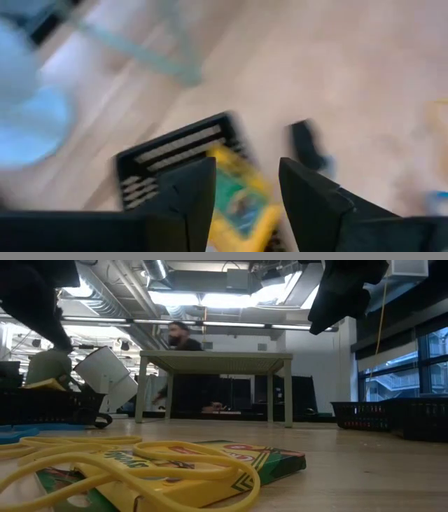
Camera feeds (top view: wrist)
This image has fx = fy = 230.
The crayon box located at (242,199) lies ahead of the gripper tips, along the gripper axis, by 4.0 centimeters.
